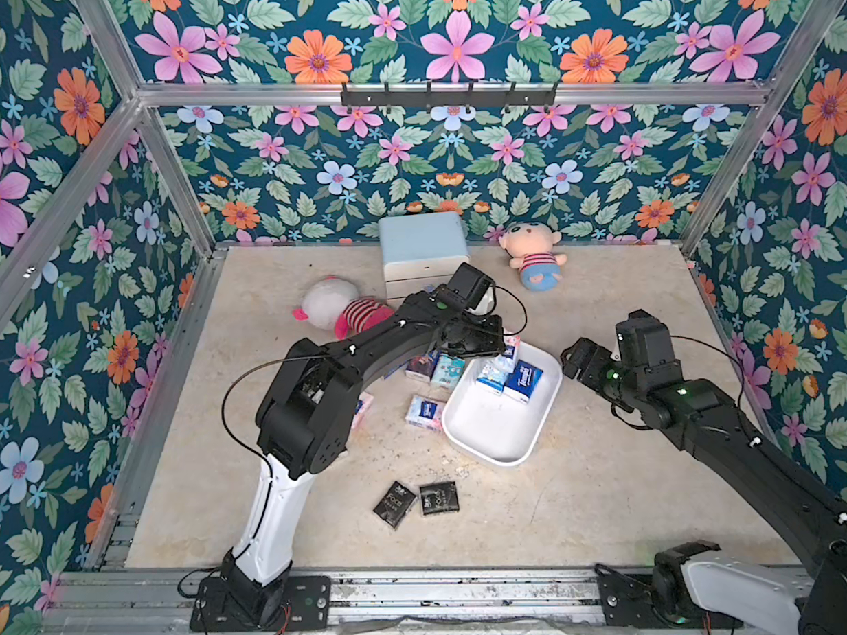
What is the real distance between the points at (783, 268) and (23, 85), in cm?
129.4
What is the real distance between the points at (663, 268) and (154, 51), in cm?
115.1
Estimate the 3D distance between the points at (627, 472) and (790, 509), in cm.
43.4
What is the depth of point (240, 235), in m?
1.249
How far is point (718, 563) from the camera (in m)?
0.612
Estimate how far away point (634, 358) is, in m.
0.665
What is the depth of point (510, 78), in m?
0.945
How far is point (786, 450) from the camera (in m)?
0.945
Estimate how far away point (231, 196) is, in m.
1.157
